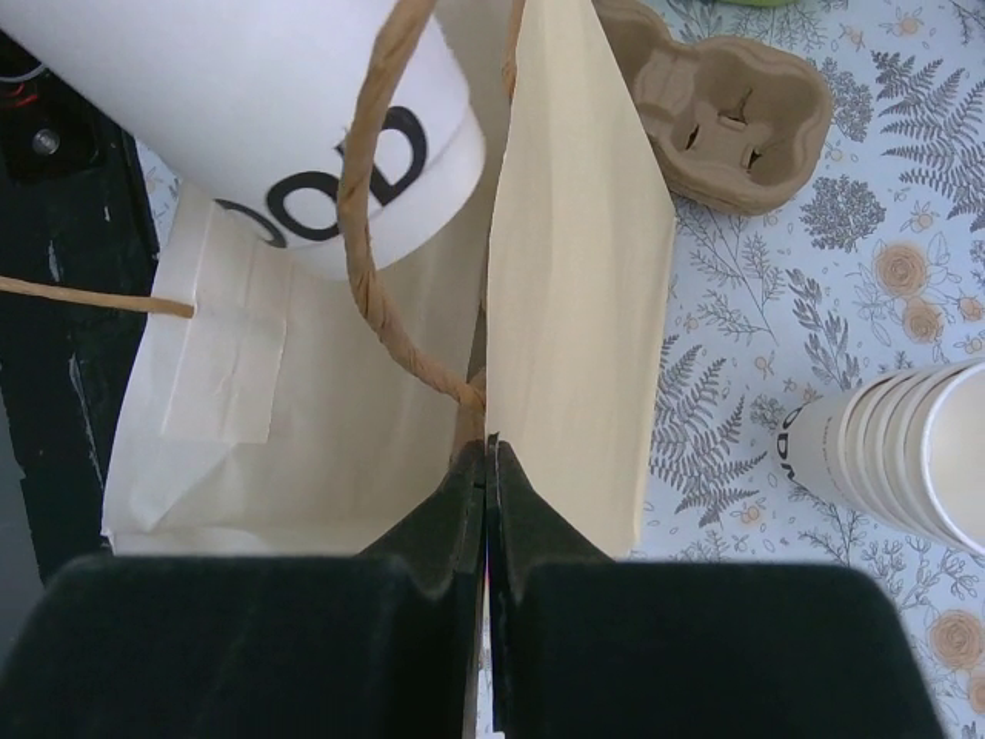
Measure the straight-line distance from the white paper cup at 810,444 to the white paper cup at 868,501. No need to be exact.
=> Best guess: 6 centimetres.
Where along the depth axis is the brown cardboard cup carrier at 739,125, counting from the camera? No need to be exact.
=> Roughly 42 centimetres from the viewpoint.
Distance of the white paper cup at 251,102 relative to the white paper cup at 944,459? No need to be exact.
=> Best guess: 29 centimetres.
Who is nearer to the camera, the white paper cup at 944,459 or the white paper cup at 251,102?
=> The white paper cup at 251,102.
